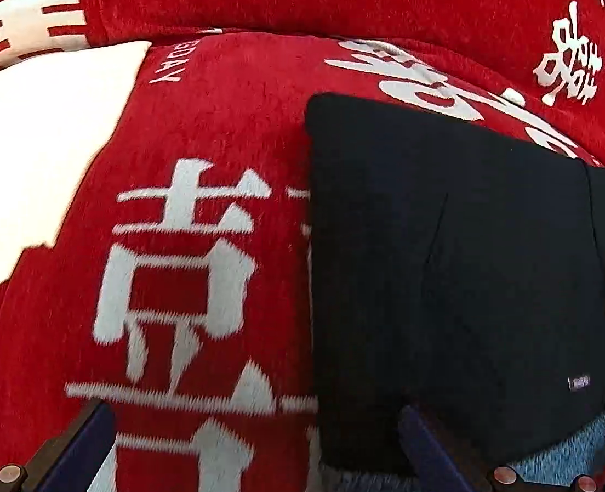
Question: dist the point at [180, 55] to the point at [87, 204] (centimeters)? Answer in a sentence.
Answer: The real-world distance between the point at [180, 55] and the point at [87, 204] is approximately 24.2 cm.

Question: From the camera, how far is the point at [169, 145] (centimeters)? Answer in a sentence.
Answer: The point at [169, 145] is at a depth of 23.9 cm.

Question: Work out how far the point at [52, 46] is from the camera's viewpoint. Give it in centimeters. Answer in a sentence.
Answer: From where the picture was taken, the point at [52, 46] is about 32.5 cm away.

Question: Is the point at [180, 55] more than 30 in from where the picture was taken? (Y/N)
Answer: N

